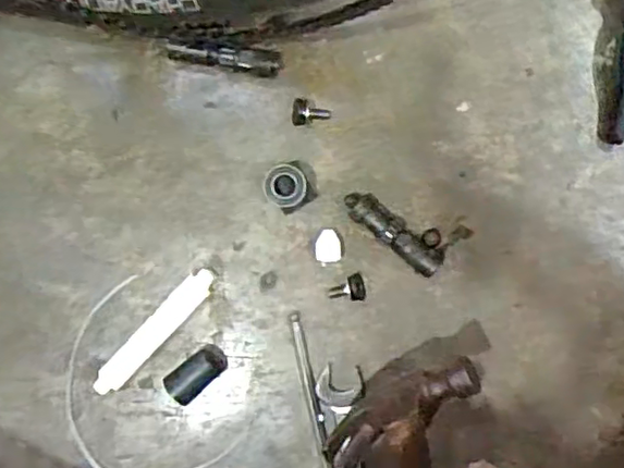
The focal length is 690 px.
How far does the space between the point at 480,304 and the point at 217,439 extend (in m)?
0.223

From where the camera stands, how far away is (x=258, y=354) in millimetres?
528

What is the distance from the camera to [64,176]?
21.59 inches

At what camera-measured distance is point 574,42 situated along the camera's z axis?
518 millimetres

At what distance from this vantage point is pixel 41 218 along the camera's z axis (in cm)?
54.4

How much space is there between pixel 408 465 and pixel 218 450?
0.592ft

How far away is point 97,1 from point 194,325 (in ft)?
0.794

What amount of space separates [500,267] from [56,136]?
1.176ft

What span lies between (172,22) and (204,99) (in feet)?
0.210

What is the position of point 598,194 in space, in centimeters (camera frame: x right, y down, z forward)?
(22.0, -3.1, 51.8)

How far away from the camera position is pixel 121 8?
0.492m

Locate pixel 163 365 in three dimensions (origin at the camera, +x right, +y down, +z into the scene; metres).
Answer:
(-0.111, 0.099, 0.527)

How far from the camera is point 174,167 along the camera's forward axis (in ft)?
1.792

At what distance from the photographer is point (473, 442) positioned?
1.688 ft

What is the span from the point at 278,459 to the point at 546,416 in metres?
0.204

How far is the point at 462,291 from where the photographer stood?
1.696 ft

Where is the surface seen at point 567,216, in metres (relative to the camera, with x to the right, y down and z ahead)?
(0.196, -0.014, 0.519)

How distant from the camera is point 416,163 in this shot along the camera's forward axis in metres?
0.530
